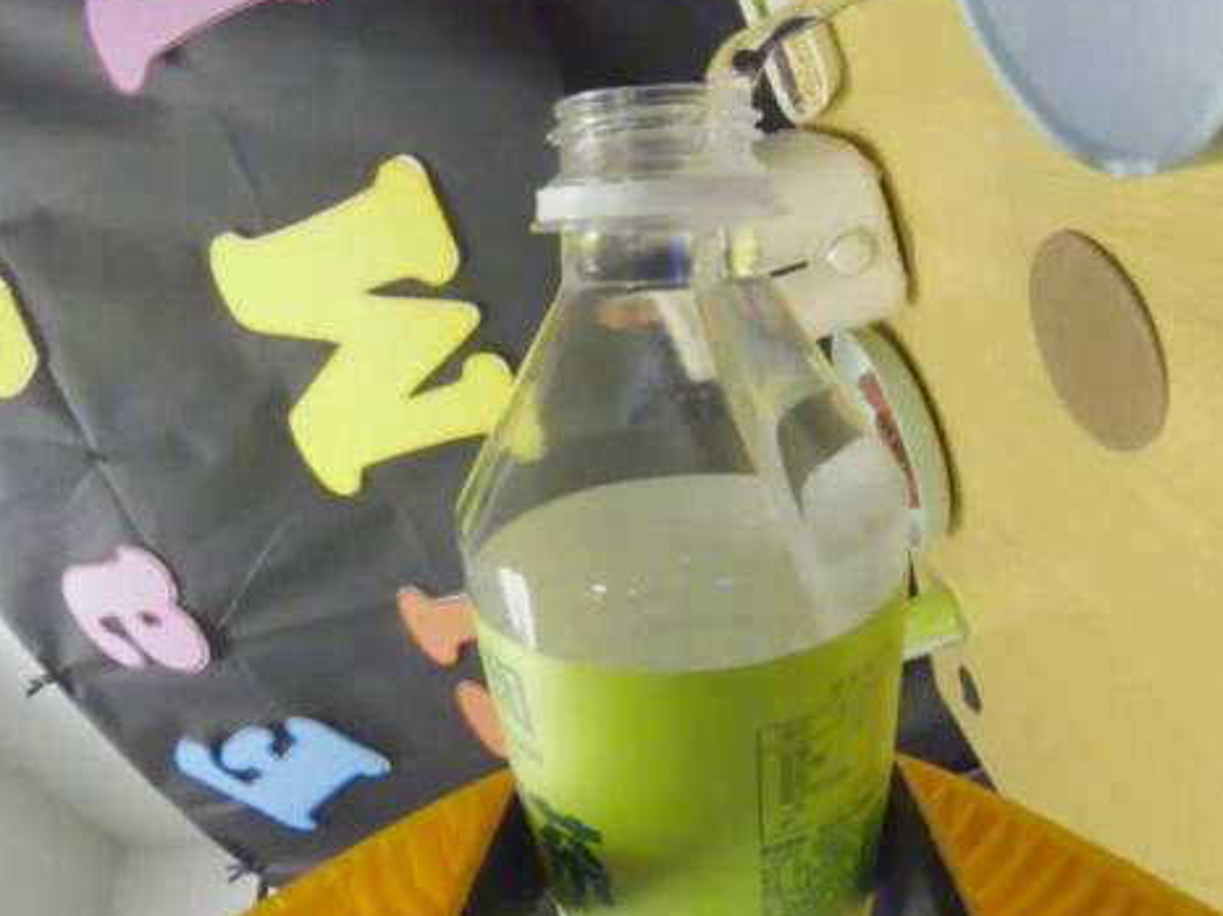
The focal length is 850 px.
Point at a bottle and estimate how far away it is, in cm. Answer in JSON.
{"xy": [683, 539], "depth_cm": 9.3}
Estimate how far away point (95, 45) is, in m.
0.644
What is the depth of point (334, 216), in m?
0.779
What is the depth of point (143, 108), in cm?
69.4
